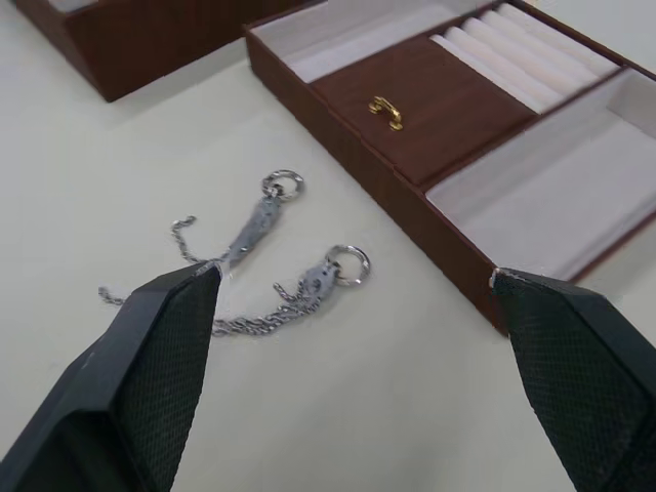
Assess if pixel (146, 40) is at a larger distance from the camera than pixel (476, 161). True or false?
true

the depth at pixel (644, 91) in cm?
21.2 centimeters

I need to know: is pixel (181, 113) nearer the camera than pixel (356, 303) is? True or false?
false

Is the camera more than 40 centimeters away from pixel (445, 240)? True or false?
false

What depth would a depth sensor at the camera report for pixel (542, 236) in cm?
18.8 centimeters

